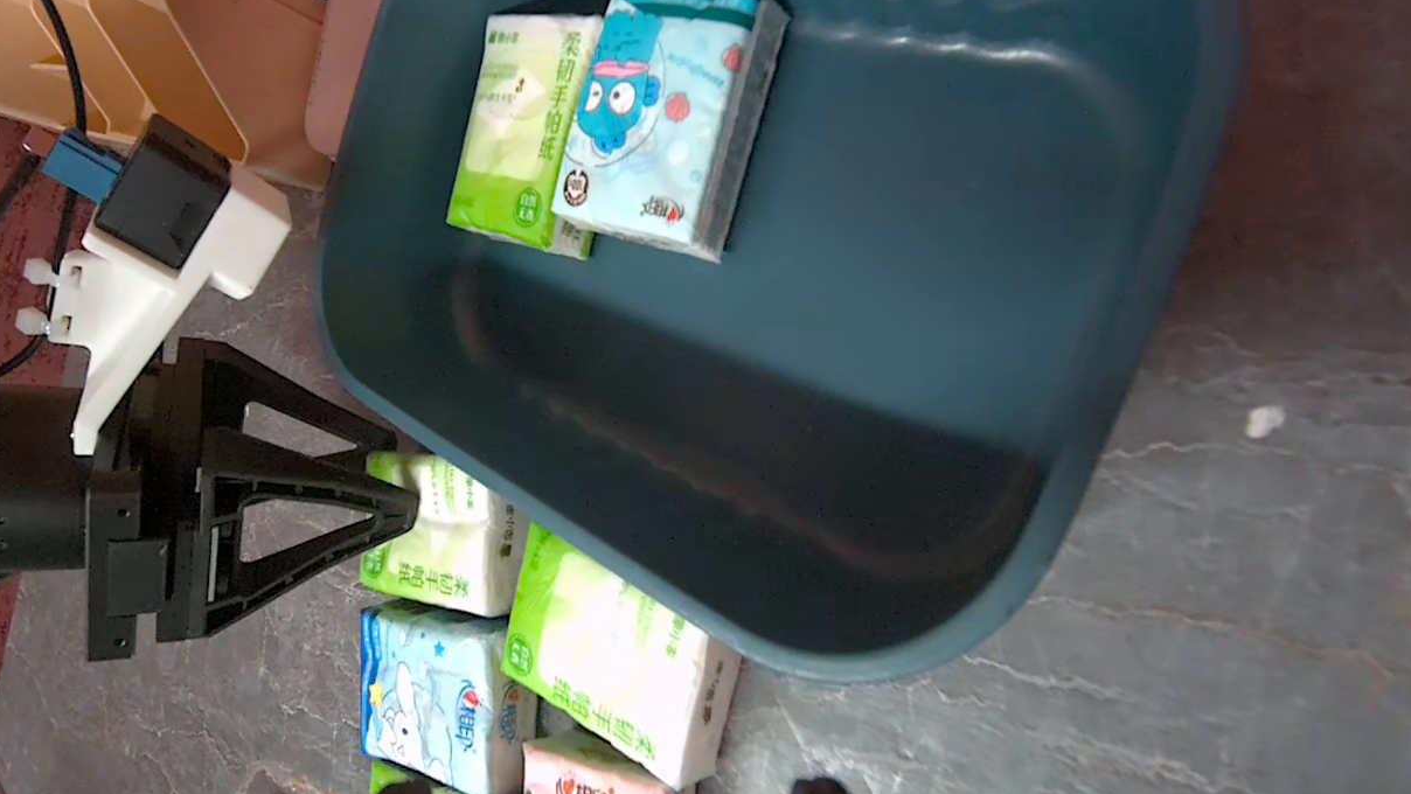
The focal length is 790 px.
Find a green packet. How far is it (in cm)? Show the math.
Location: (536, 48)
Edges: (519, 243), (528, 16)
Apparent size = sqrt((528 - 519)^2 + (243 - 16)^2) = 227 px
Physical size: about 7.4 cm
Depth = focal length * physical size / apparent size = 790 * 7.4 / 227 = 25.8 cm
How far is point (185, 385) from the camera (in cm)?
27.0
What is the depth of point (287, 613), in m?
0.383
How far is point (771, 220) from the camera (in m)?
0.241
